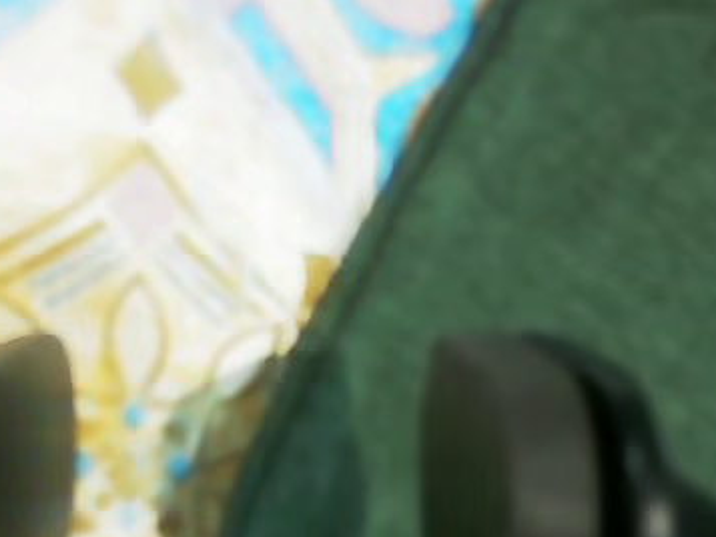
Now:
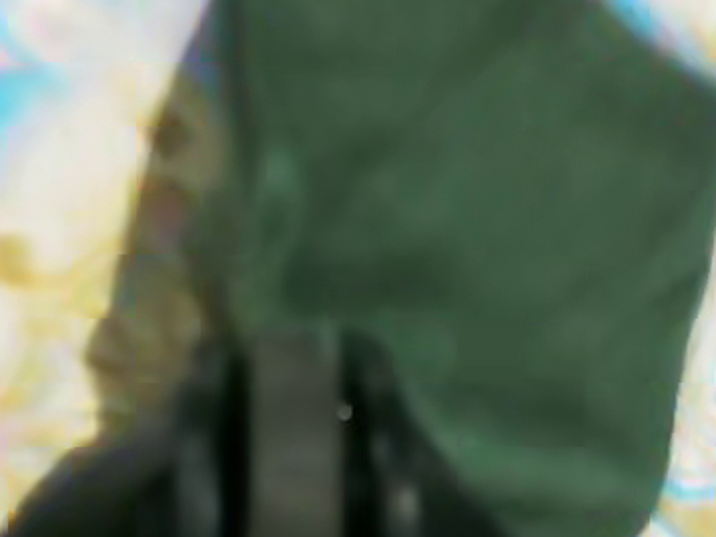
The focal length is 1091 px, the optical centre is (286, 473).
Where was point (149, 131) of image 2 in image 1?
[126, 75]
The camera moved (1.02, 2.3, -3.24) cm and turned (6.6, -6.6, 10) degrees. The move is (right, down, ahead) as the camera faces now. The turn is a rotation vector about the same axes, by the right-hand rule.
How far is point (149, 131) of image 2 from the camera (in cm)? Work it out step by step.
Match in image 1: (126, 75)
Lens distortion: small
Without the rotation = (126, 75) rotated by (-6.6, 6.6, -10) degrees = (203, 237)
Disparity in y = 237 − 131 = 106 px
Pixels from centre = 237 − 473 = -236 px
Depth = (focal length × move down − pixels from centre × move ahead) ÷ disparity = (1091 × 2.3 − (-236) × (-3.24)) ÷ 106 = (2509.3 − 764.64) ÷ 106 = 1744.66 ÷ 106 = 16.5 cm
